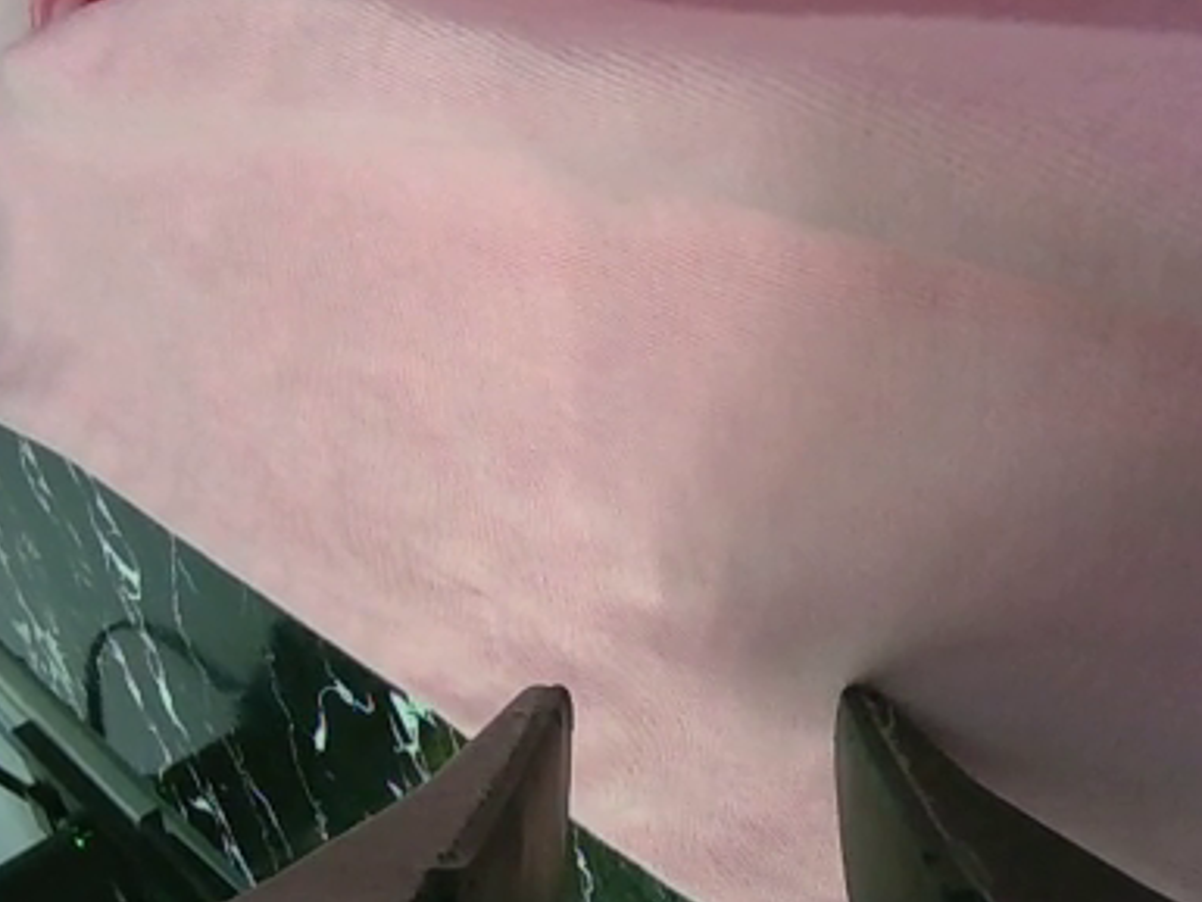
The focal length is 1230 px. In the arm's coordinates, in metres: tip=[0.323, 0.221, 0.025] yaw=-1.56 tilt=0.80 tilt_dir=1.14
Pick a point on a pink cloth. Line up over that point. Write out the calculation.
Pink cloth: at (1066, 266)
Spot straight below the gripper: (765, 668)
Error right in the image ≈ 0.036 m
Error up in the image ≈ 0.063 m
Image right, in the arm's axes = (cos(yaw), sin(yaw)) = (cos(-1.56), sin(-1.56)) = (0.011, -1.000)
Image up, in the arm's axes = (-sin(yaw), cos(yaw)) = (1.000, 0.011)
Move = error right × image right + error up × image up = 0.036 × (0.011, -1.000) + 0.063 × (1.000, 0.011) = (0.063, -0.035) m
Goal = tip + move = (0.323, 0.221) + (0.063, -0.035) = (0.386, 0.186) m
Distance to move = √(0.063² + (-0.035)²) = 0.072 m
Lined up already (within 0.02 m)? 0.072 ≥ 0.02, so no
